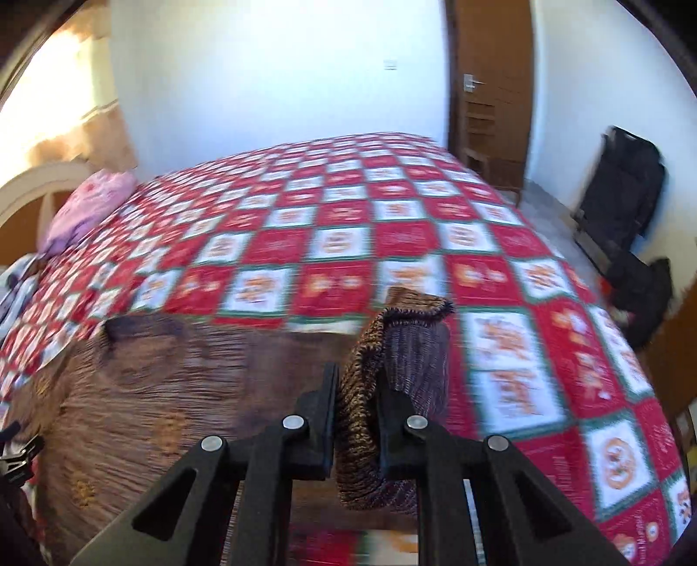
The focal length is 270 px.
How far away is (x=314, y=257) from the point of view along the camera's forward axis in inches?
14.27

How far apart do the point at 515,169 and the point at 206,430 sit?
250.7 centimetres

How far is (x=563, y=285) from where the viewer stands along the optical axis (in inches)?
10.68

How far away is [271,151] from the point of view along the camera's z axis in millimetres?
988

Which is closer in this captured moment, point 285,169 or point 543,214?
point 285,169

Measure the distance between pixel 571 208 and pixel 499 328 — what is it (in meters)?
2.191

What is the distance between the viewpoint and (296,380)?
8.48 inches

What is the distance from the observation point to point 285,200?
0.522m

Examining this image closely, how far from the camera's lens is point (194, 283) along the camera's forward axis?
1.110 feet

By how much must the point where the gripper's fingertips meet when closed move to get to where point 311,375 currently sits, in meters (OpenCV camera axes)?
(-0.035, 0.029, 0.093)

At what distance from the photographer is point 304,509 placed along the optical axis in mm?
143

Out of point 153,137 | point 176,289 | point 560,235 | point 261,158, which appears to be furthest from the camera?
point 153,137

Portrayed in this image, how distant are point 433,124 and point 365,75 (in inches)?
26.20

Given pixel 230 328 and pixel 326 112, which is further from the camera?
pixel 326 112

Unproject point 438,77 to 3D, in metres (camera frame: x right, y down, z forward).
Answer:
(0.667, -1.702, 1.446)

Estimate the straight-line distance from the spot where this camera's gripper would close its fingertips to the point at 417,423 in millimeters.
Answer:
61

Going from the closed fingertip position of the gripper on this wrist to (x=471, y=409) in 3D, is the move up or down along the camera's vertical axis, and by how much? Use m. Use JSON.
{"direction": "down", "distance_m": 0.054}

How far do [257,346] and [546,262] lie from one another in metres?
0.389

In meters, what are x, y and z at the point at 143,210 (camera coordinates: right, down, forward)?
(-0.734, -0.315, 0.696)

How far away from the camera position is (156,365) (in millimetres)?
232

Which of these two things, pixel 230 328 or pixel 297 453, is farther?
pixel 230 328

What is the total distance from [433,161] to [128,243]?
85.7 cm

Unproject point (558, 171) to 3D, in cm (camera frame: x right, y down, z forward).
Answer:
(174.6, -107.5, 155.5)

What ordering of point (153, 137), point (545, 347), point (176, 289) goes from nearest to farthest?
point (545, 347)
point (176, 289)
point (153, 137)

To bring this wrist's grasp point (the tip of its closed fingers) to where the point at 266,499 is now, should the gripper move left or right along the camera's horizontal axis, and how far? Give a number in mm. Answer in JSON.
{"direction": "left", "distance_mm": 20}

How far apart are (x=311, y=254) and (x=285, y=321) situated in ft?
0.395

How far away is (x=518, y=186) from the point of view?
6.124 feet
